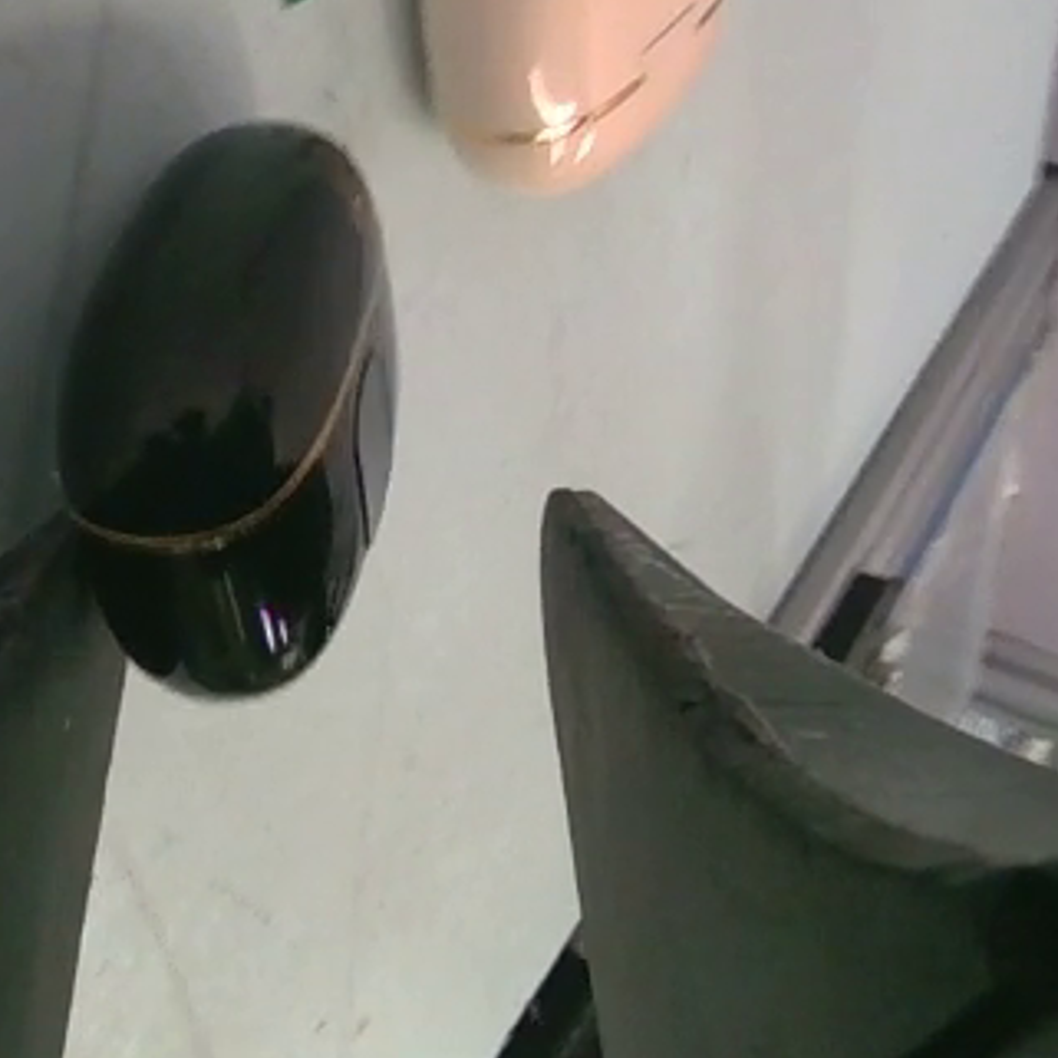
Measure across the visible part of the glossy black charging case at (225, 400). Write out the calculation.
Physical span ≈ 5.2 cm
Edge pixels: (225, 130), (225, 697)
Span in pixels = 697 − 130 = 567 px
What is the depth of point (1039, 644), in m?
0.714
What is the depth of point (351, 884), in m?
0.227
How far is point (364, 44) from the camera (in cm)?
16.5
